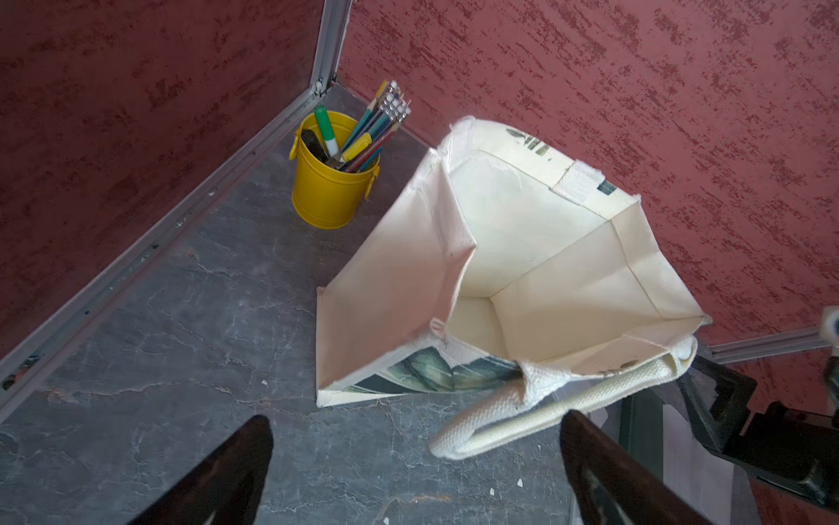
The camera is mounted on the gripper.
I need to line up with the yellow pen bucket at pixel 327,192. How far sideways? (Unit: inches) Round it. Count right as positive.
-4
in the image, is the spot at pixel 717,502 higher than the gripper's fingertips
no
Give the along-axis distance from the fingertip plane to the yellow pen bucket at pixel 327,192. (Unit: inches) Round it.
12
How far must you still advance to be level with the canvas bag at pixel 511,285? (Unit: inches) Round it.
12
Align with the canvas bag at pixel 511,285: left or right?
right
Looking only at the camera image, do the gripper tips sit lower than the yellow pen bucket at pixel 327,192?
yes
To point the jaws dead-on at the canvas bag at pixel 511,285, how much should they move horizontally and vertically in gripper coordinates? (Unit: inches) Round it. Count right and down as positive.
(5, 5)
